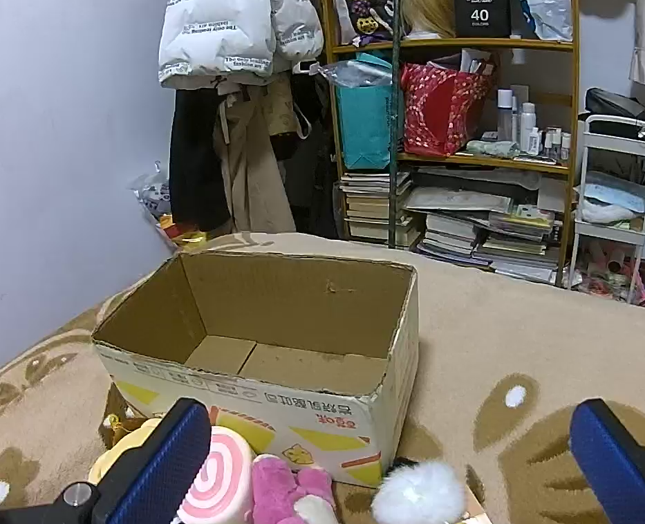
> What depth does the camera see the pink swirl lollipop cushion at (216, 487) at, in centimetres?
25.3 cm
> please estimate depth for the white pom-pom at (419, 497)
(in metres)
0.233 m
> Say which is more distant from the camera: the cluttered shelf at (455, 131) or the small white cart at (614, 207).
The cluttered shelf
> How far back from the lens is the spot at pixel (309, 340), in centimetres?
42.4 cm
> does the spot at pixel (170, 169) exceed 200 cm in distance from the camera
No
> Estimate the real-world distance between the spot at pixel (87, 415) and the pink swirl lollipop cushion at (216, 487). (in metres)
0.228 m
